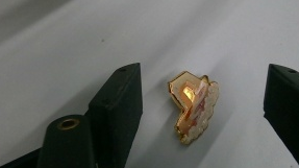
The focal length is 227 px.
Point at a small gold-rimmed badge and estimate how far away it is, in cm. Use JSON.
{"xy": [194, 105], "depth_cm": 11.9}
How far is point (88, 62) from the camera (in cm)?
12.0
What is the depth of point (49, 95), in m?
0.109
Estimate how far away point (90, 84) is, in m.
0.116
